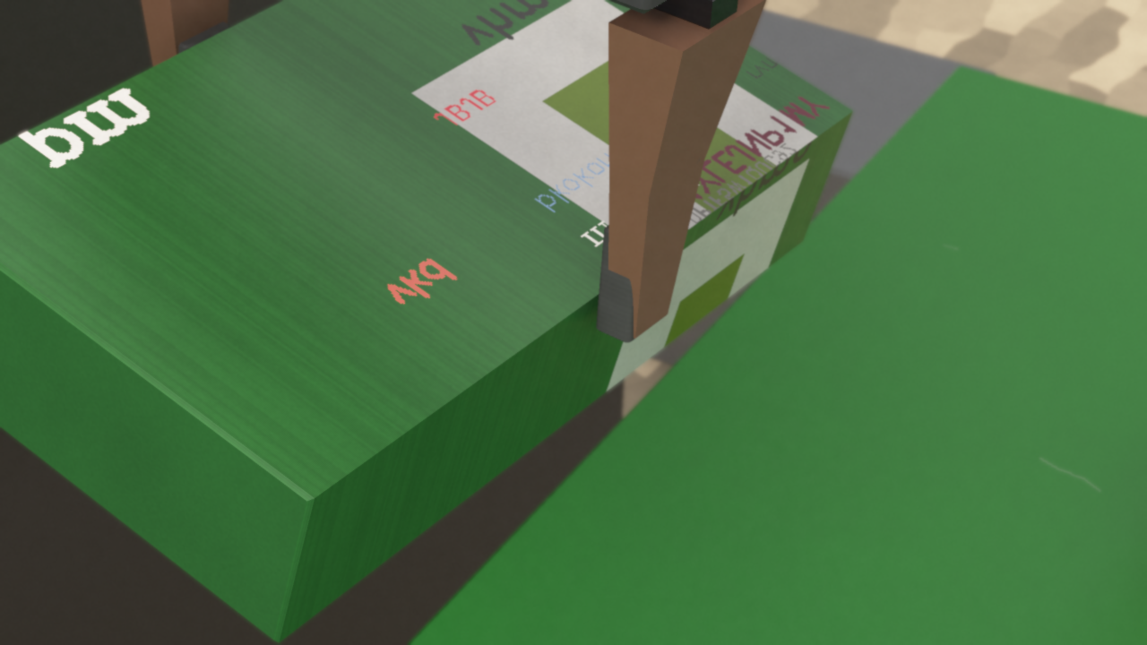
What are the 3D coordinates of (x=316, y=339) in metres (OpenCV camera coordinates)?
(-0.044, 0.003, 0.450)

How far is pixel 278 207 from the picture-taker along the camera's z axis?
18.63 inches

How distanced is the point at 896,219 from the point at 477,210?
0.53 meters

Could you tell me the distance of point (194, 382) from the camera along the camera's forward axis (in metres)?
0.43

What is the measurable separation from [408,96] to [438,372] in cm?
7.8

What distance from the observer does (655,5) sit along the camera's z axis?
42.7 centimetres

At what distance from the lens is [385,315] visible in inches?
18.04

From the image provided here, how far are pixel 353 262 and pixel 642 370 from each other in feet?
6.84

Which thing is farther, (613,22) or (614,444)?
(614,444)

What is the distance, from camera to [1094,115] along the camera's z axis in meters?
1.07

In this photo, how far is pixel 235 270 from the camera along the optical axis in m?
0.46

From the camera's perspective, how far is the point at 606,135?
51.3cm

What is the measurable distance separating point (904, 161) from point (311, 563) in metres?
0.63

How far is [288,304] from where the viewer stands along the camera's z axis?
1.491ft

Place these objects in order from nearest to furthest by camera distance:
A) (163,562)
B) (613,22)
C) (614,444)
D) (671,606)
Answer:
(613,22), (671,606), (614,444), (163,562)

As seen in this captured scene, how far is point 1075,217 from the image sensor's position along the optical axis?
1002mm

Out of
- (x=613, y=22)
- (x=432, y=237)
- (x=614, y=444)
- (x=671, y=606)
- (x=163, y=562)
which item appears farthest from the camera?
(x=163, y=562)

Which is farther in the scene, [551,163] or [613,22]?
[551,163]

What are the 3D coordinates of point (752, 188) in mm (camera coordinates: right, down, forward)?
(35, -26, 514)

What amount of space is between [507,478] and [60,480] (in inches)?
14.14

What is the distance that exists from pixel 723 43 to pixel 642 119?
1.9cm

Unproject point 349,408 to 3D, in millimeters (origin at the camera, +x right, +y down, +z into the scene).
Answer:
(-38, 14, 439)
